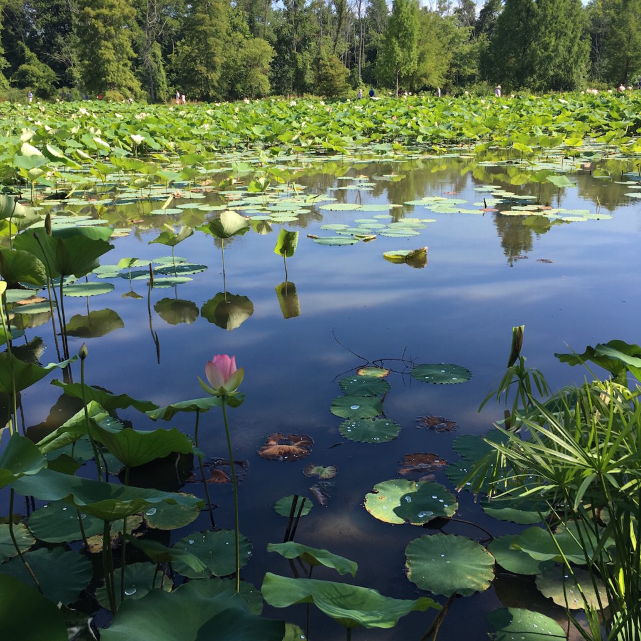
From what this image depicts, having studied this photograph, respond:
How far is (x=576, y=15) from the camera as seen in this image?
28.2 m

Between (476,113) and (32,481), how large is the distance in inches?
477

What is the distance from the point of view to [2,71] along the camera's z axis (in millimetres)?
34844

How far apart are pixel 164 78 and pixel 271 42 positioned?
39.9 ft

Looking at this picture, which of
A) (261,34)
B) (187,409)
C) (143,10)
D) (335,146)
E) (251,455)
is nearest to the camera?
(187,409)

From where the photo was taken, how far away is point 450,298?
2590mm

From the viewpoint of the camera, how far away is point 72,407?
1752 millimetres

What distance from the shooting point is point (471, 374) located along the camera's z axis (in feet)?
6.02

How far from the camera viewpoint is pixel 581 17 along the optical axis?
28.9 m

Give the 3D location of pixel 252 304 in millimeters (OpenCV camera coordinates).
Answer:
(-304, -72, 2615)

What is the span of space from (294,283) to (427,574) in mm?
1956

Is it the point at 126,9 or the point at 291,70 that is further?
the point at 291,70

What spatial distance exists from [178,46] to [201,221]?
3313 cm

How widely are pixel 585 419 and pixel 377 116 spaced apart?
11.3 metres

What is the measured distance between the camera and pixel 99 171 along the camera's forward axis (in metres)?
5.27

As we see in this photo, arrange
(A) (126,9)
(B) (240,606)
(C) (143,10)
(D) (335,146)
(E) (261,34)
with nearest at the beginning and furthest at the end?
(B) (240,606) → (D) (335,146) → (A) (126,9) → (C) (143,10) → (E) (261,34)

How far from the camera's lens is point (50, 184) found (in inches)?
185

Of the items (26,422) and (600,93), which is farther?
(600,93)

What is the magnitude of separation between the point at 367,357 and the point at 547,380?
58 cm

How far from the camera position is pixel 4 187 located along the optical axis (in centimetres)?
460

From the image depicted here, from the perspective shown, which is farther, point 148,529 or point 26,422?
point 26,422

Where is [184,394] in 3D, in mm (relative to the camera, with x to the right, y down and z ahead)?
(-417, 225, 1788)

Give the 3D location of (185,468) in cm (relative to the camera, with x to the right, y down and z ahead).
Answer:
(-34, 37, 146)
